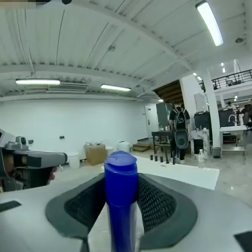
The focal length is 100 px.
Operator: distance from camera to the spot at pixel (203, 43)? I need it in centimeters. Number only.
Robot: 170.1
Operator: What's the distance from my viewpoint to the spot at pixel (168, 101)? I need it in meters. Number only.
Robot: 4.648
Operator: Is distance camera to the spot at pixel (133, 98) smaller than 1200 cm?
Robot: yes
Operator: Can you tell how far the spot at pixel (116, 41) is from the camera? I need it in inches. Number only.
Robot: 67.0
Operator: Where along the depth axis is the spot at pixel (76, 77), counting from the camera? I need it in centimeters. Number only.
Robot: 284.1
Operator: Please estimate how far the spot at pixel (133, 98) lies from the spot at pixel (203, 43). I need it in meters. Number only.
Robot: 3.624
